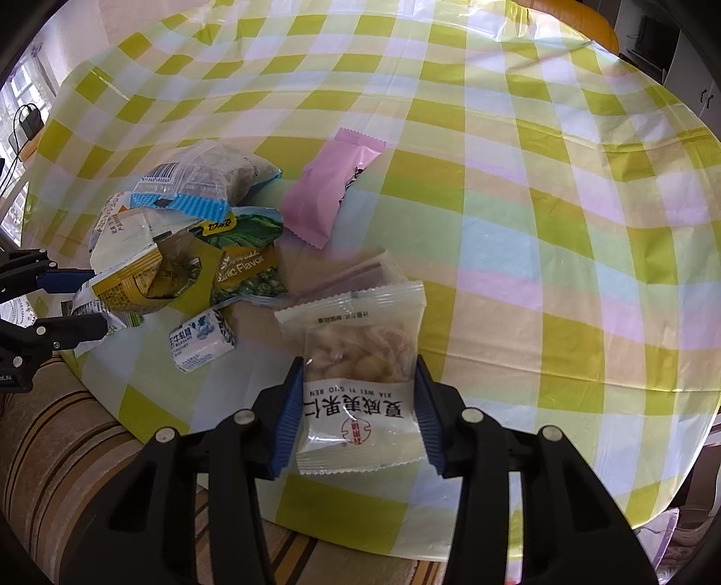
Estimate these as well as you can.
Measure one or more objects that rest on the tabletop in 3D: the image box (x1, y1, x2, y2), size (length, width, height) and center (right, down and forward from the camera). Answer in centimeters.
- small white candy wrapper: [169, 309, 235, 372], [3.5, 2.2, 1.6], [-7.9, 2.6, 12.4] cm

